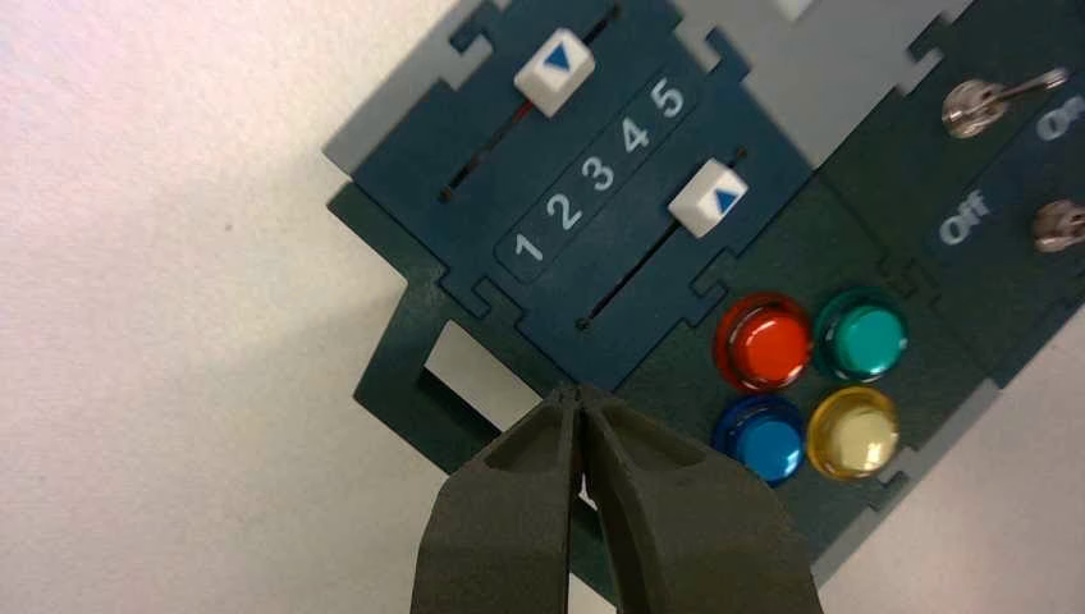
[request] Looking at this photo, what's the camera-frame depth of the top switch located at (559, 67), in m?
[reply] 0.14 metres
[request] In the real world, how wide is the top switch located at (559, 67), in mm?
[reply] 14 millimetres
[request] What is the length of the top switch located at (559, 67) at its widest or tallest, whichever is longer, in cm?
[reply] 2 centimetres
